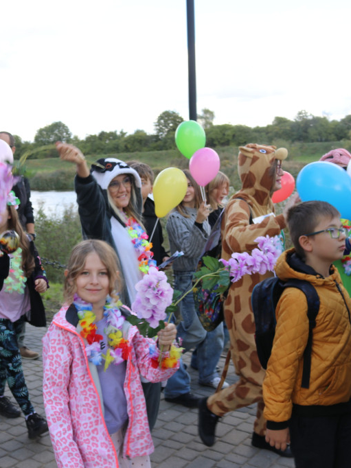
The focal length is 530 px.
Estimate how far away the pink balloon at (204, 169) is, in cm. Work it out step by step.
Endpoints: (204, 147), (204, 186)
Actual size ~ 32.4 cm
Size in the image = 186 - 147 = 39 px
Distance from the camera = focal length * actual size / size in the image = 530 * 32.4 / 39 = 440.3 cm
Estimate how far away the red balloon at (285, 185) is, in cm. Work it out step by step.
Endpoints: (289, 172), (274, 203)
Actual size ~ 32.3 cm
Size in the image = sqrt((289 - 274)**2 + (203 - 172)**2) = 34 px
Distance from the camera = focal length * actual size / size in the image = 530 * 32.3 / 34 = 503.5 cm
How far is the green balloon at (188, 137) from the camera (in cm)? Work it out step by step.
Endpoints: (182, 122), (202, 147)
Actual size ~ 29.7 cm
Size in the image = sqrt((202 - 182)**2 + (147 - 122)**2) = 32 px
Distance from the camera = focal length * actual size / size in the image = 530 * 29.7 / 32 = 491.9 cm
